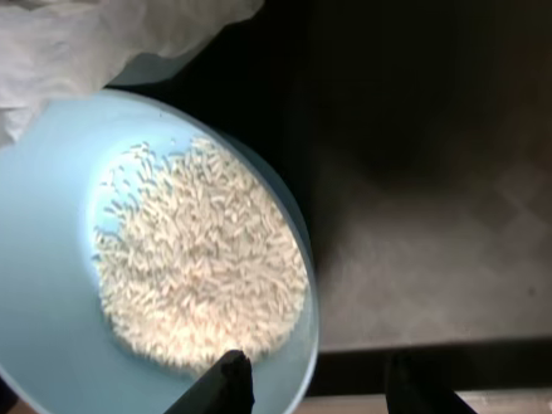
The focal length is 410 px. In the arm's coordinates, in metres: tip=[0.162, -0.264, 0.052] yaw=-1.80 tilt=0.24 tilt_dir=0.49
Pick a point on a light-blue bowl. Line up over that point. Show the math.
Light-blue bowl: at (22, 277)
Going straight down, the gripper lands at: (337, 274)
Error right in the image ≈ -0.109 m
Error up in the image ≈ 0.001 m
Image right, in the arm's axes = (cos(yaw), sin(yaw)) = (cos(-1.80), sin(-1.80)) = (-0.227, -0.974)
Image up, in the arm's axes = (-sin(yaw), cos(yaw)) = (0.974, -0.227)
Move = error right × image right + error up × image up = -0.109 × (-0.227, -0.974) + 0.001 × (0.974, -0.227) = (0.026, 0.106) m
New position = tip + move = (0.162, -0.264) + (0.026, 0.106) = (0.188, -0.158) m
Length of the move = √(0.026² + 0.106²) = 0.109 m
Lined up before the move (within 0.02 m)? 0.109 ≥ 0.02, so no
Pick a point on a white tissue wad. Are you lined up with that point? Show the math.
White tissue wad: at (34, 50)
Going straight down, the gripper lands at: (337, 274)
Error right in the image ≈ -0.063 m
Error up in the image ≈ 0.072 m
Image right, in the arm's axes = (cos(yaw), sin(yaw)) = (cos(-1.80), sin(-1.80)) = (-0.227, -0.974)
Image up, in the arm's axes = (-sin(yaw), cos(yaw)) = (0.974, -0.227)
Move = error right × image right + error up × image up = -0.063 × (-0.227, -0.974) + 0.072 × (0.974, -0.227) = (0.084, 0.045) m
New position = tip + move = (0.162, -0.264) + (0.084, 0.045) = (0.246, -0.219) m
Length of the move = √(0.084² + 0.045²) = 0.095 m
Lined up (within 0.02 m)? 0.095 ≥ 0.02, so no
